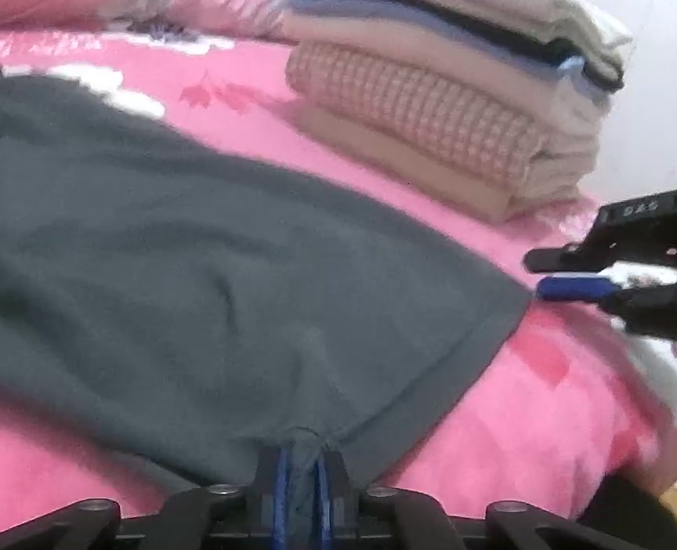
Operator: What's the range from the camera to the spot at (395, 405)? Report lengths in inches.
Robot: 8.6 in
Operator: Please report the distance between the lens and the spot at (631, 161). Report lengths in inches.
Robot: 50.5 in
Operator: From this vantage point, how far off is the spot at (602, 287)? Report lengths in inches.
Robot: 12.3 in
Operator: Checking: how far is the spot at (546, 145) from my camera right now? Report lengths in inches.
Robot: 18.6 in
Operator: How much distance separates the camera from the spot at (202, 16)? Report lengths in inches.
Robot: 34.4 in
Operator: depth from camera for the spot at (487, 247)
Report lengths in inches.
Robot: 16.6 in
